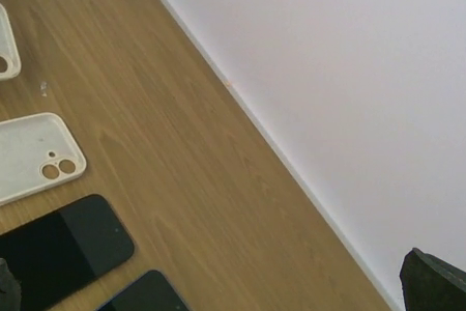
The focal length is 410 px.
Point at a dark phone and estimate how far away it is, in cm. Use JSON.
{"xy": [56, 253], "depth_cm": 34.0}
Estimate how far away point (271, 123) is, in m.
0.609
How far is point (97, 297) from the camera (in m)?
0.345
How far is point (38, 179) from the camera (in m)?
0.372
